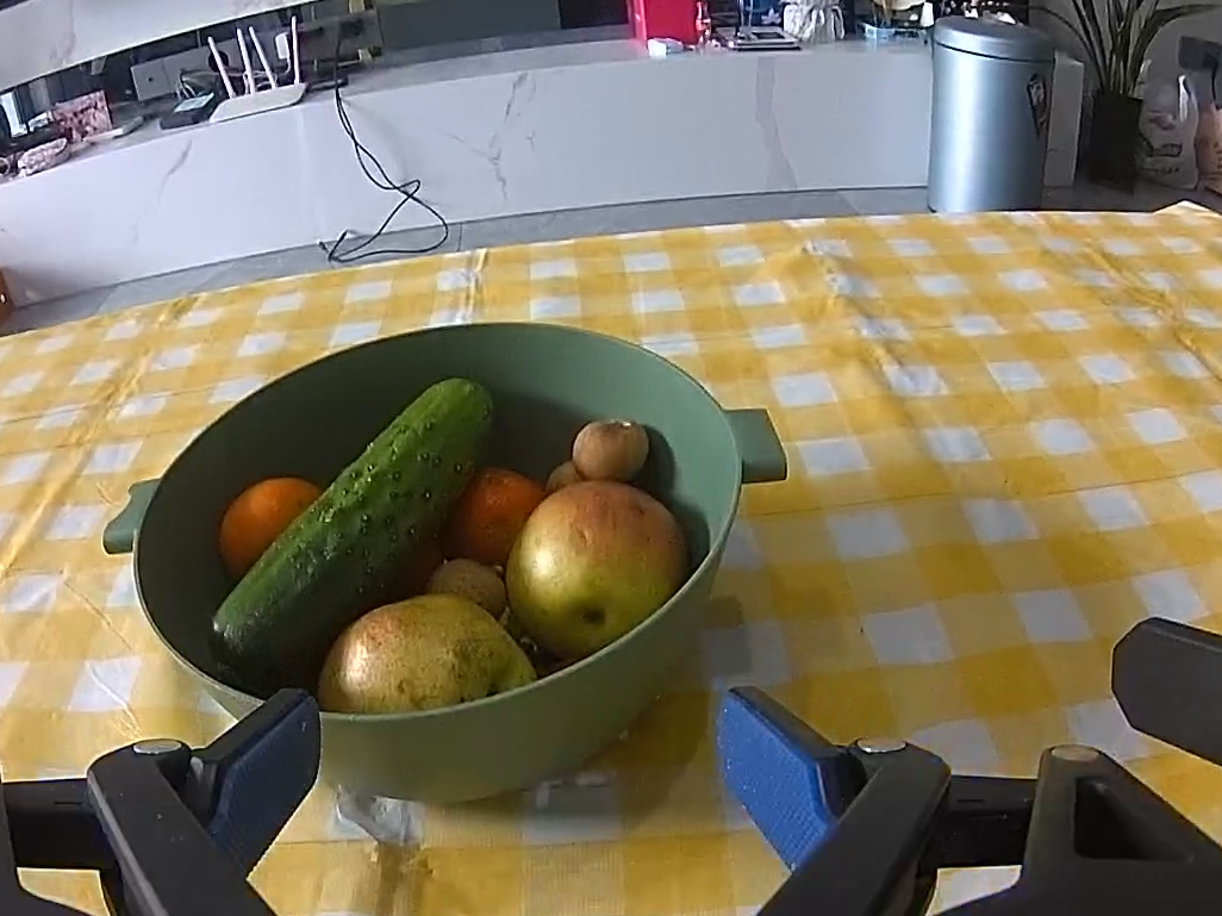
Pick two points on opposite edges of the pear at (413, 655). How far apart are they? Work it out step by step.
Physical size: about 5.7 cm
Edges: (320, 674), (510, 636)
Size in the image = sqrt((510 - 320)^2 + (674 - 636)^2) = 194 px
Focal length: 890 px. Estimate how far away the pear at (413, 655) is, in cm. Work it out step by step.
Distance = focal length * physical size / size in the image = 890 * 5.7 / 194 = 26.1 cm
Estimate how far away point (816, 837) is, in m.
0.102
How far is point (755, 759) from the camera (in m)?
0.125
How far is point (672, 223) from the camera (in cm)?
166.3
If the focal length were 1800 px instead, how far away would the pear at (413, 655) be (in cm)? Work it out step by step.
Distance = focal length * physical size / size in the image = 1800 * 5.7 / 194 = 52.9 cm
